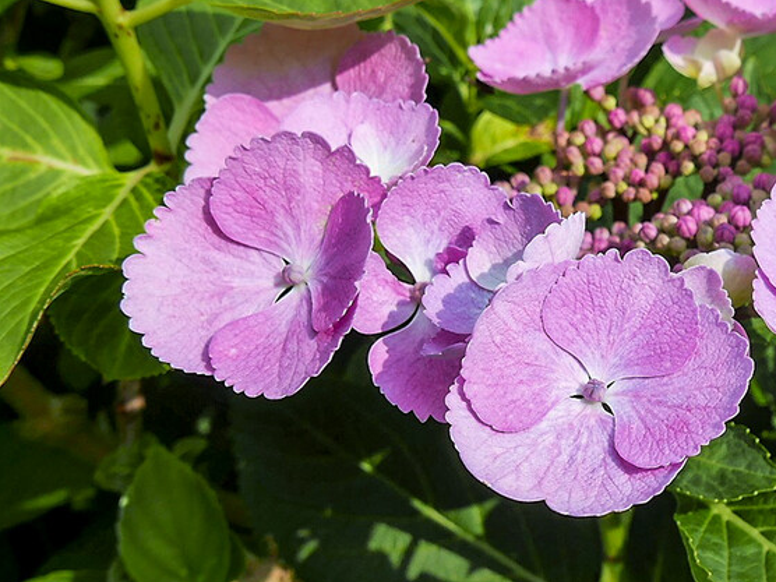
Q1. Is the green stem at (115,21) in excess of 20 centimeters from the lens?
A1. yes

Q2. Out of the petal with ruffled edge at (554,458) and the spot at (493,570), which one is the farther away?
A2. the spot at (493,570)

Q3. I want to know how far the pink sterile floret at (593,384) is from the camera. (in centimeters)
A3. 27.6 centimeters

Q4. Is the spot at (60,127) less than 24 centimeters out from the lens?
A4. no

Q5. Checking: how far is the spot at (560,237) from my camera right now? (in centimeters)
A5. 27.5 centimeters

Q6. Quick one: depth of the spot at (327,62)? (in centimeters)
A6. 33.6 centimeters

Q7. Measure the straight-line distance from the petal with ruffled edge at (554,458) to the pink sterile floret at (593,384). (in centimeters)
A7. 1.5 centimeters

